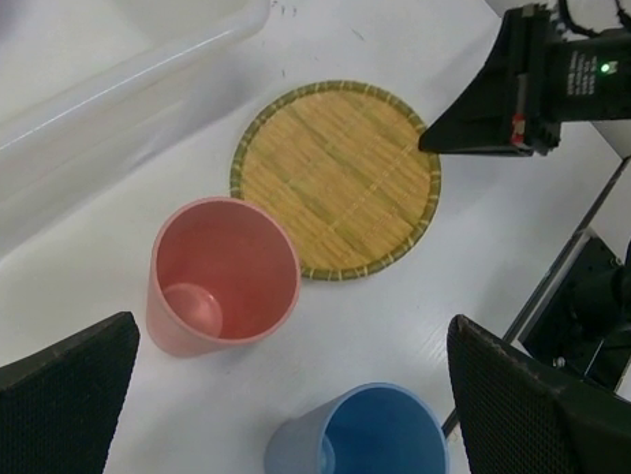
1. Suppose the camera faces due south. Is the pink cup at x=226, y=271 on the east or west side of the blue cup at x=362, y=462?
east
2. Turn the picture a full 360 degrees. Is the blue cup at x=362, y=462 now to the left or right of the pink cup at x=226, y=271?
right
